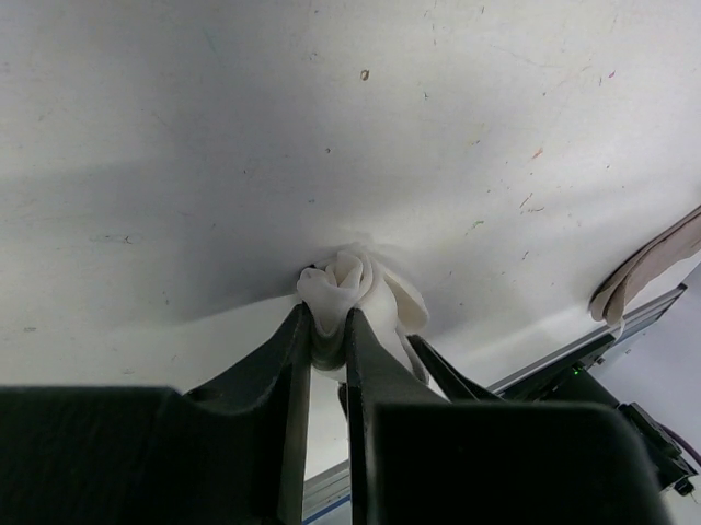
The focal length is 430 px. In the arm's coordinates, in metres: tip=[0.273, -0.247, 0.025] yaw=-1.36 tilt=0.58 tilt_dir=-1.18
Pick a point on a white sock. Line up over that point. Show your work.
White sock: at (367, 293)
Spot straight below the gripper: (331, 316)
Gap right in the image ~ 0.016 m
Gap up in the image ~ 0.001 m
Image right, in the arm's axes = (cos(yaw), sin(yaw)) = (cos(-1.36), sin(-1.36)) = (0.209, -0.978)
Image up, in the arm's axes = (-sin(yaw), cos(yaw)) = (0.978, 0.209)
Move = gap right * image right + gap up * image up = 0.016 * (0.209, -0.978) + 0.001 * (0.978, 0.209) = (0.004, -0.015) m
Goal = tip + move = (0.273, -0.247) + (0.004, -0.015) = (0.277, -0.262) m
Distance to move = sqrt(0.004**2 + (-0.015)**2) = 0.016 m
Lined up before the move (within 0.02 m)? 0.016 < 0.02, so yes
